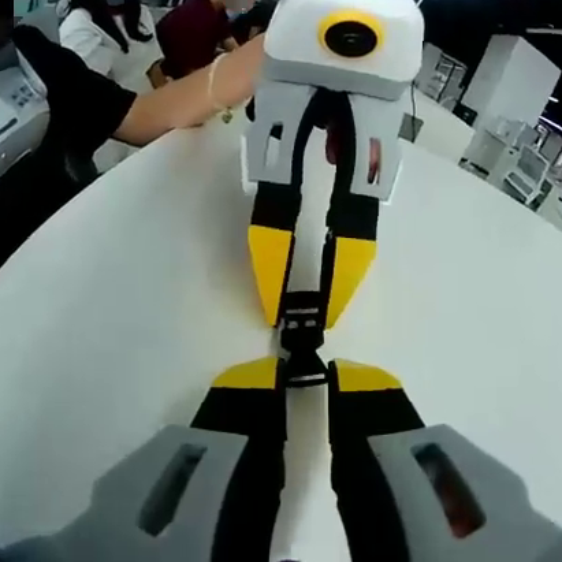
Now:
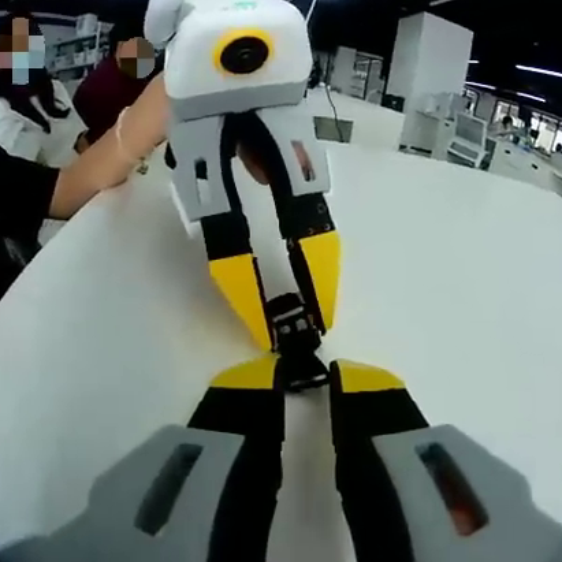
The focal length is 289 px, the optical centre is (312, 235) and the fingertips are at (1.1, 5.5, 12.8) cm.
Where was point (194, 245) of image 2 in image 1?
[244, 204]
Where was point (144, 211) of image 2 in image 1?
[210, 158]
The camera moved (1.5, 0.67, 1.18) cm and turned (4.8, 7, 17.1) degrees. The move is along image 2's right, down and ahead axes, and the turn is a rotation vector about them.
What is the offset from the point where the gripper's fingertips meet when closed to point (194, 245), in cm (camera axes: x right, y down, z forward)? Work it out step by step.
In image 1: (244, 204)
Lens distortion: too large to triangulate
Estimated depth ≈ 20.7 cm
Right of the camera ≈ -9.0 cm
Down from the camera ≈ 0.8 cm
From the fingertips = (right, down, depth) − fingertips = (-9.0, 0.8, 20.7) − (1.1, 5.5, 12.8) = (-10.1, -4.7, 7.9) cm
Between the fingers? no
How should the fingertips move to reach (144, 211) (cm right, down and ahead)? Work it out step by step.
In image 1: (210, 158)
Lens distortion: too large to triangulate
Estimated depth ≈ 24.2 cm
Right of the camera ≈ -16.1 cm
Down from the camera ≈ -2.3 cm
From the fingertips = (right, down, depth) − fingertips = (-16.1, -2.3, 24.2) − (1.1, 5.5, 12.8) = (-17.2, -7.8, 11.4) cm
Between the fingers? no
